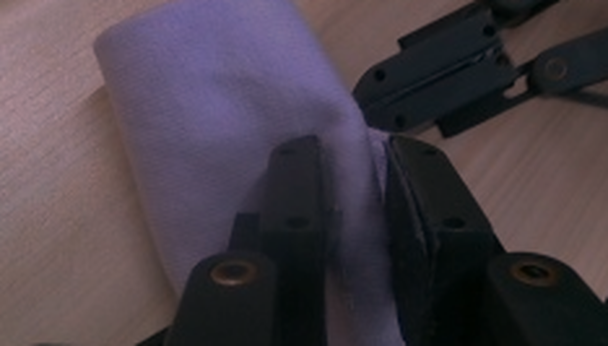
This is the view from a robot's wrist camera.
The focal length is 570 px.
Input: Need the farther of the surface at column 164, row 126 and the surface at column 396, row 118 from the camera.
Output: The surface at column 396, row 118
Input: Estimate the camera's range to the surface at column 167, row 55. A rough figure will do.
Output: 92 millimeters
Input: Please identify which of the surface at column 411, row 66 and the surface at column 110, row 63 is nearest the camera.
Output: The surface at column 110, row 63
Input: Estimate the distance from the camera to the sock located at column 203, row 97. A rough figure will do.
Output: 92 millimeters
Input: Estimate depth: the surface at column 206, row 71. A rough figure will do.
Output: 92 millimeters
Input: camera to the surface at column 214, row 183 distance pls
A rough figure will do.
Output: 95 millimeters
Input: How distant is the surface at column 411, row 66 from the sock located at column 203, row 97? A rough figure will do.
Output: 58 millimeters
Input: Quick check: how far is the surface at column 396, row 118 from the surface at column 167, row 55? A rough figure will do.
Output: 62 millimeters
